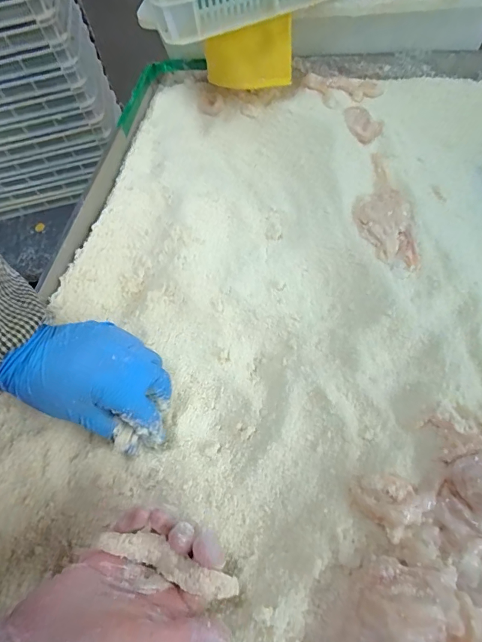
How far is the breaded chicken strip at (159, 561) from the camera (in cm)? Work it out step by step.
Opposite edges: (103, 532), (236, 596)
True span ≈ 10.7 cm
Apparent span = sqrt((236 - 103)^2 + (596 - 532)^2) = 148 px
Focal length ≈ 390 px
Distance from the camera = focal length * true span / apparent span = 390 * 10.7 / 148 = 28.2 cm
